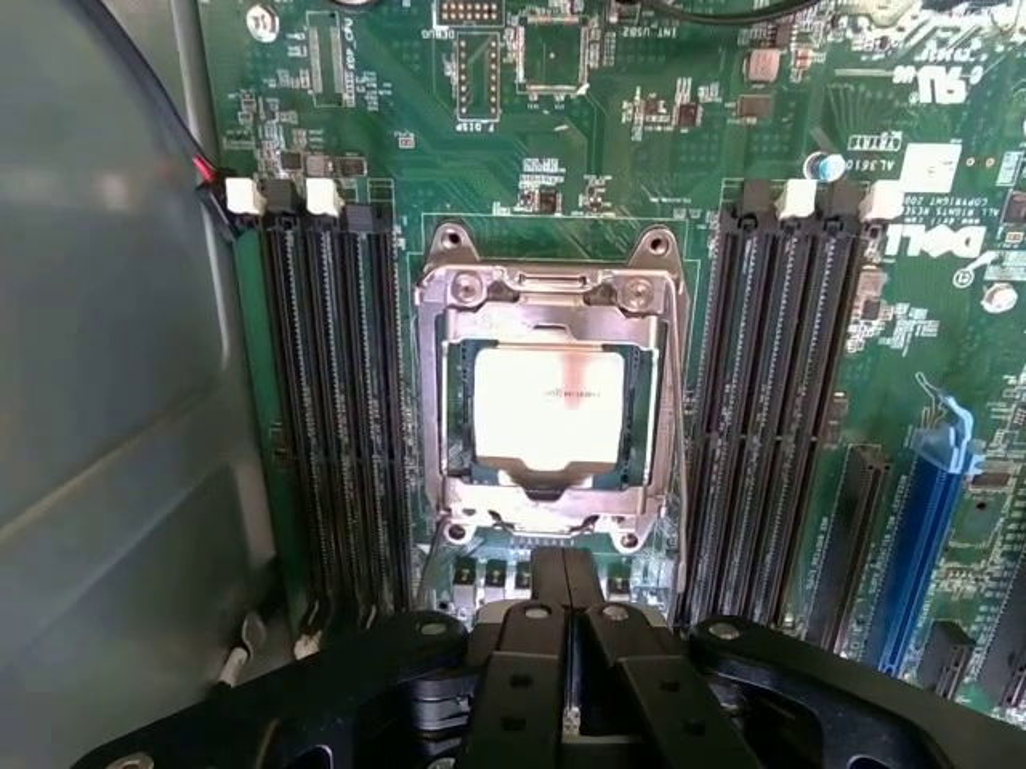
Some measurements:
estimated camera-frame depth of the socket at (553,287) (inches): 6.7
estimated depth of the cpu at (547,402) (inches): 7.1
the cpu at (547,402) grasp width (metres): 0.043
